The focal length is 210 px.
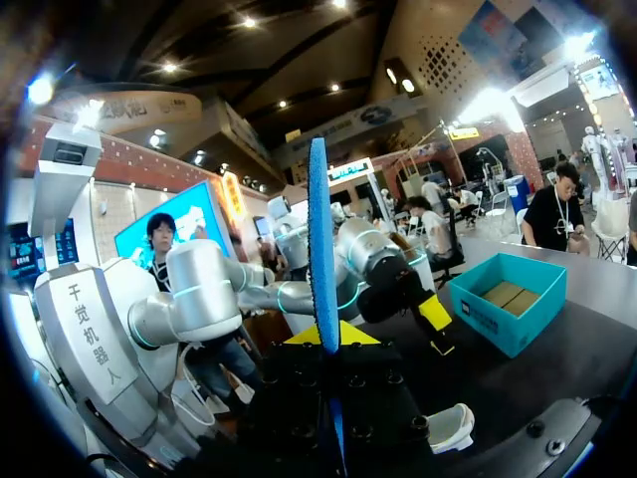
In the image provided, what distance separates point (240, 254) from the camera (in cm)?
437.4

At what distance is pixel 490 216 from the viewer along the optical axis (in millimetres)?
3301

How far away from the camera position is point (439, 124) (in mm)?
4856

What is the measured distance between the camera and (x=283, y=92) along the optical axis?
4748 millimetres

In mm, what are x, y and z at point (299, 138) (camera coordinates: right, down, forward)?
(-1186, -3704, 6609)

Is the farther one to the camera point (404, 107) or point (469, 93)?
point (404, 107)

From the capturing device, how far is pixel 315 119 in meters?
6.454

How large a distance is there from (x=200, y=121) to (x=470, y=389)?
18.826ft

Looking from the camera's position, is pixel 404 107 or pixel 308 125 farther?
pixel 308 125

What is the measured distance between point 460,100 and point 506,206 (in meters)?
3.238

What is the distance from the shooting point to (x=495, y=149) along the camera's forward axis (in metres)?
4.068

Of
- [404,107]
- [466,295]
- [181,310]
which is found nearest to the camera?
[181,310]

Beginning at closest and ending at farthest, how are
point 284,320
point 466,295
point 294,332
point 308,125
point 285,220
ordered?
point 466,295 → point 294,332 → point 284,320 → point 285,220 → point 308,125

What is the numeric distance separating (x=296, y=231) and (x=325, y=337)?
173.8 cm

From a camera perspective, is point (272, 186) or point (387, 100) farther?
point (272, 186)

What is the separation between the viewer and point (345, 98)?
5834mm

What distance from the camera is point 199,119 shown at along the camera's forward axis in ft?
11.536

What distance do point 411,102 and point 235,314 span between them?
23.120 feet

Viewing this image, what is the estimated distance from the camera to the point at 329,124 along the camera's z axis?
6219mm

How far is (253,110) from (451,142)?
5907mm

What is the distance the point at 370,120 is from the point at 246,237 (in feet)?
16.782

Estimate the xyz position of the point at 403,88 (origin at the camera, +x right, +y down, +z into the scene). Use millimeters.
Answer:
(2218, -4927, 4959)

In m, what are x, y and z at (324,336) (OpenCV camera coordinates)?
(-0.004, 0.040, 0.087)
